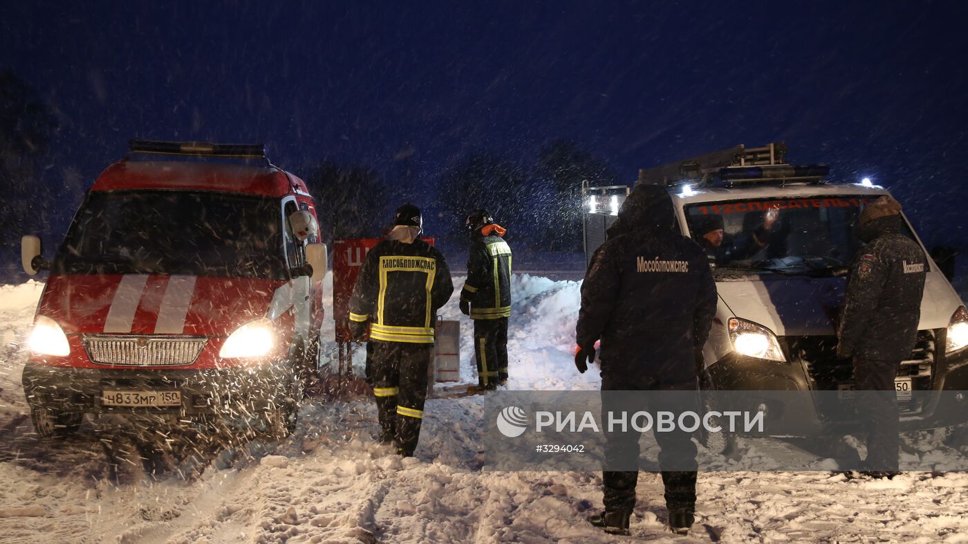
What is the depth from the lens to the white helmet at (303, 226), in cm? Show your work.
Edge pixels: (297, 210), (309, 238)
True size across the view ~ 29.1 cm
Apparent size = sqrt((309 - 297)**2 + (238 - 210)**2) = 30 px
Focal length ~ 670 px
Distance = focal length * true size / apparent size = 670 * 29.1 / 30 = 649.9 cm
